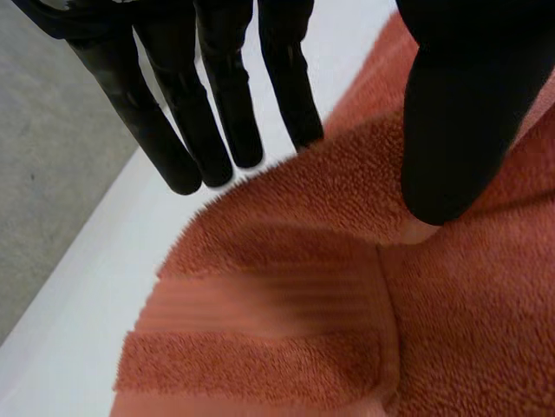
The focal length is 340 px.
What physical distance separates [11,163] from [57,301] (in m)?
0.22

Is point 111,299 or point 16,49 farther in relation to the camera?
point 16,49

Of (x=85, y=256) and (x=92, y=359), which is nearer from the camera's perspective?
(x=92, y=359)

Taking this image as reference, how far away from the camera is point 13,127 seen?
485 millimetres

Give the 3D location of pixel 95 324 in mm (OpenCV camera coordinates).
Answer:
(-179, 111, 331)

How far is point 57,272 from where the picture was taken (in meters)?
0.51

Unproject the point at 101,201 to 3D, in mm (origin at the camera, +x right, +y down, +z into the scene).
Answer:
(-296, -17, 568)

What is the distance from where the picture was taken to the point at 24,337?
1.470 feet

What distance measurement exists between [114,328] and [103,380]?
5.3cm

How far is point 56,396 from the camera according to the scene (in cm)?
29.9

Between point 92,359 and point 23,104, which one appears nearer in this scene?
point 92,359

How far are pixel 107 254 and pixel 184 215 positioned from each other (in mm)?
131

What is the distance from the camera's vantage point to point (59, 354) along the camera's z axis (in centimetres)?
34.2

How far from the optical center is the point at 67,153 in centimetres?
53.2

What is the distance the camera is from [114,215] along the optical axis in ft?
1.57

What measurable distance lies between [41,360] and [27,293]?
20.1 centimetres

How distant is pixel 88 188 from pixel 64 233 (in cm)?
8.0

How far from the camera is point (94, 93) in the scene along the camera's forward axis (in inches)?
21.61

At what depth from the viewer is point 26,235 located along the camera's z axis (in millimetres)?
507

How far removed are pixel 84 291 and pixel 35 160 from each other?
24.5 centimetres

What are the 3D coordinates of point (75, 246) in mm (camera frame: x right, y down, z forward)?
(-311, 54, 519)
